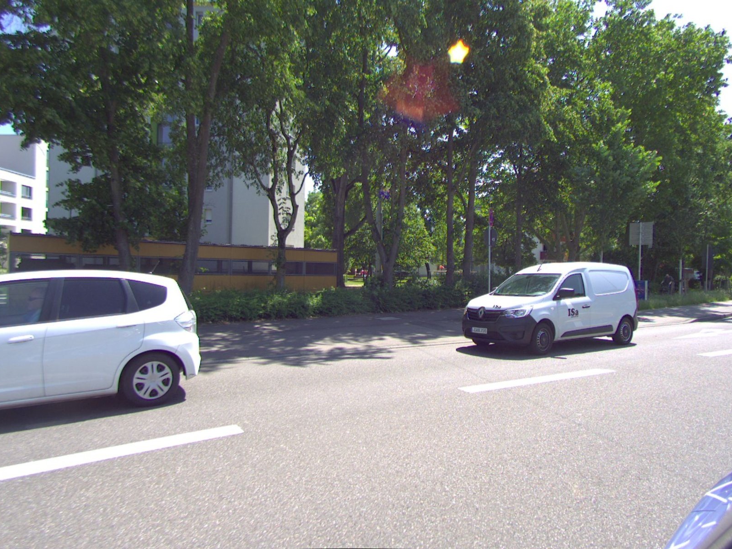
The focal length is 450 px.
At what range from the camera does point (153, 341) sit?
16.7 feet

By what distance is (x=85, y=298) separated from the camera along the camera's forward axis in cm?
512

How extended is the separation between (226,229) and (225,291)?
26.1 metres

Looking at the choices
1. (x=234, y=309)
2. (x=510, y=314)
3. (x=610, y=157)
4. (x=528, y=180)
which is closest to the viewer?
(x=510, y=314)

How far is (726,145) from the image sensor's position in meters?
34.2

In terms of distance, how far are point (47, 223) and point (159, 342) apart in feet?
25.9

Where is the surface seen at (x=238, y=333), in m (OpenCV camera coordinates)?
(-2.88, 1.28, 10.23)

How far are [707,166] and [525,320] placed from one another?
27749 millimetres

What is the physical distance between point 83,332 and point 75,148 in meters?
8.45

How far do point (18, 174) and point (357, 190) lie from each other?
60.6 m

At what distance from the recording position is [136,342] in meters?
5.00

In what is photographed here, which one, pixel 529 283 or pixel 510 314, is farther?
pixel 529 283

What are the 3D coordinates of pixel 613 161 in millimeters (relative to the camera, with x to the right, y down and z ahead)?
(9644, -4234, 17841)

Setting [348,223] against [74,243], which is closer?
[74,243]

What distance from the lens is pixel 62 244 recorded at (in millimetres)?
12882

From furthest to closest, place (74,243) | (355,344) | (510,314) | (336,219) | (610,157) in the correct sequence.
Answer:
(336,219)
(610,157)
(74,243)
(355,344)
(510,314)

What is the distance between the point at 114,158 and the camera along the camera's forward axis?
11.3 meters

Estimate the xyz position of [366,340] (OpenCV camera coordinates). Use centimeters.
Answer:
(1, 139, 1004)

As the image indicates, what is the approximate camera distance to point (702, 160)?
3185 cm

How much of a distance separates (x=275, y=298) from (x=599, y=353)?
332 inches

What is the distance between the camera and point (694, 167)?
88.1 feet

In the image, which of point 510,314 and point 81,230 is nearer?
point 510,314

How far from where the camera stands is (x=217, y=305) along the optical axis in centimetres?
1200
